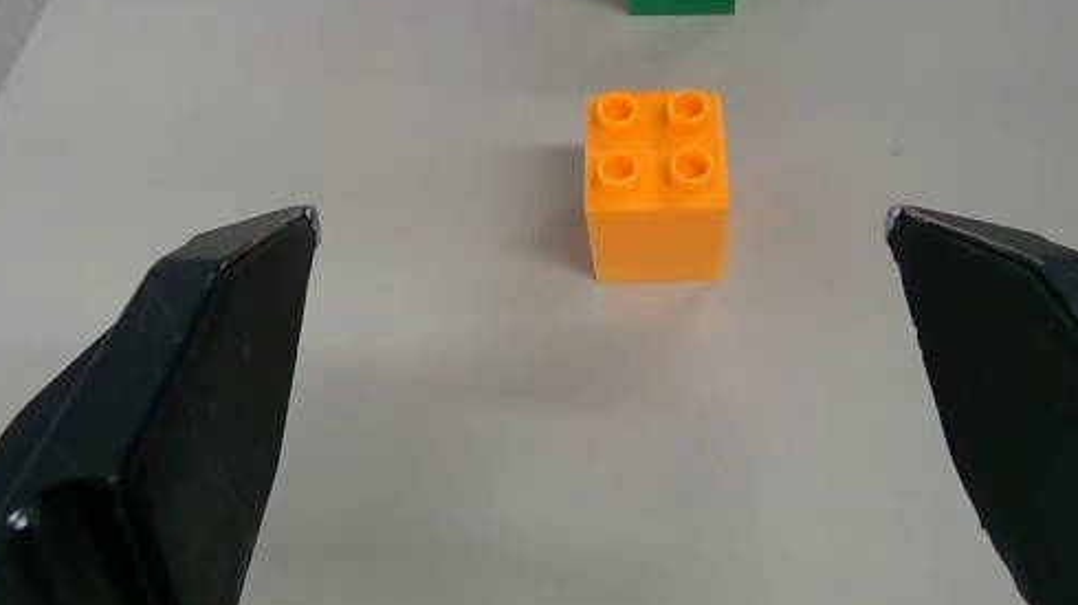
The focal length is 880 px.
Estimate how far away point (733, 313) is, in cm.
20.3
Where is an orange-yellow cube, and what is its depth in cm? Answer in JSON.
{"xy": [654, 148], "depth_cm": 19.2}
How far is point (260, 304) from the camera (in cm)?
8.2
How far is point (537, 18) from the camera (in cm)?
25.6
